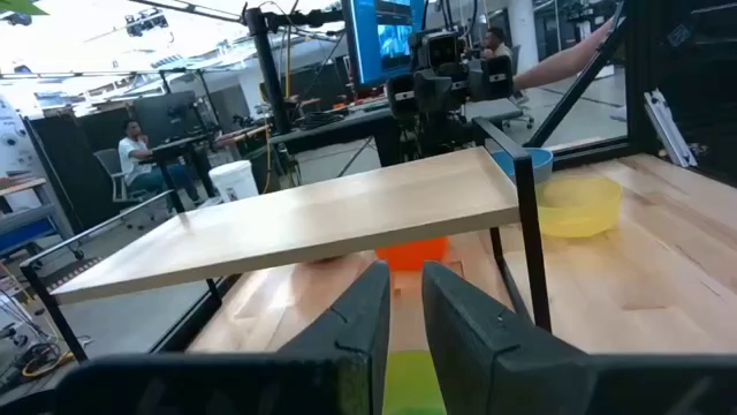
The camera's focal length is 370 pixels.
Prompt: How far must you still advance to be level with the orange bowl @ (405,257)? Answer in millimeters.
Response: 353

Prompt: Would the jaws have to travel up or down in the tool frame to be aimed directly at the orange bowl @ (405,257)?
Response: down

